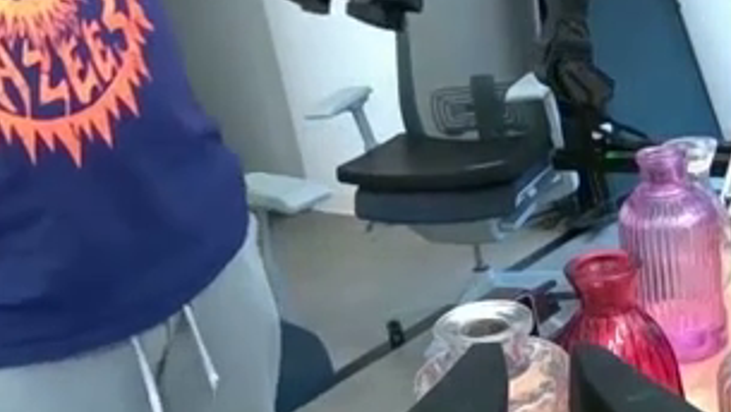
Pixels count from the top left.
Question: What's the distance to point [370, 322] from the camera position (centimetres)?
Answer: Maybe 277.7 cm.

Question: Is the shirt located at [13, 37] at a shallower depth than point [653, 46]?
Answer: Yes.

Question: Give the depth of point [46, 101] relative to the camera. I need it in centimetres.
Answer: Roughly 63.1 cm.

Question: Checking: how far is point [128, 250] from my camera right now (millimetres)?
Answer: 686 mm, roughly.

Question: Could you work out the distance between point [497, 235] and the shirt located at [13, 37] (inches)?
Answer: Estimated: 60.6 in.

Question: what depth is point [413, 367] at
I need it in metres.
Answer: 2.331 m.

